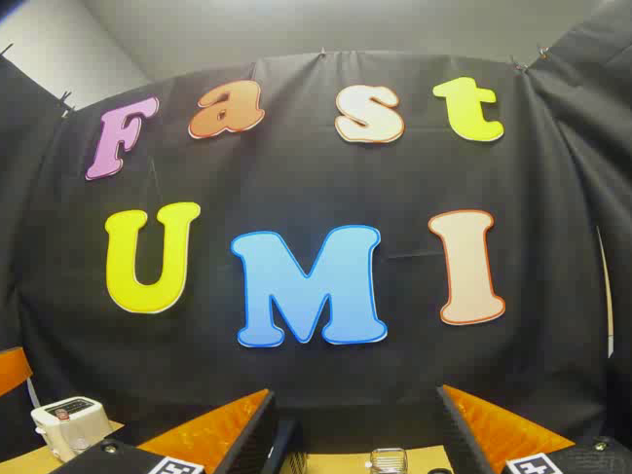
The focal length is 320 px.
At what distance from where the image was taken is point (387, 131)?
0.890m

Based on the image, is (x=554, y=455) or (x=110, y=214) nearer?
(x=554, y=455)

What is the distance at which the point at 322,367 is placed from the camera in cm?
75.0

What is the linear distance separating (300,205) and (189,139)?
1.518 ft

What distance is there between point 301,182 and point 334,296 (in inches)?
14.25

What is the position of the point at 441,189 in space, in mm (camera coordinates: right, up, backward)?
(360, 164, -849)

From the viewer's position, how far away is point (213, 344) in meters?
0.779

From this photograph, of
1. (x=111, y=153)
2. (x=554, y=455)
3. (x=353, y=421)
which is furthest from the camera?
(x=111, y=153)

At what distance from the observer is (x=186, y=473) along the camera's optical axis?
61 millimetres

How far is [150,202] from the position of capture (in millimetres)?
884

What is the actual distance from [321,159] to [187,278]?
1.743 ft

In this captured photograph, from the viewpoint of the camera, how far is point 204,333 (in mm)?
783

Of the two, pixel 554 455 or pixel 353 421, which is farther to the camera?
pixel 353 421

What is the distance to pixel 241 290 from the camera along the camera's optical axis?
2.631ft

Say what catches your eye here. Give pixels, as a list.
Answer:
- white appliance (67, 425)
- glass jar (389, 471)

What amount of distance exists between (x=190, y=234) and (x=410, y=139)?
2.332 feet

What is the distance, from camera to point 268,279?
30.81 inches

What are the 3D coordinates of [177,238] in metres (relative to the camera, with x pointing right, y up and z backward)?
(-0.394, 0.001, -0.830)
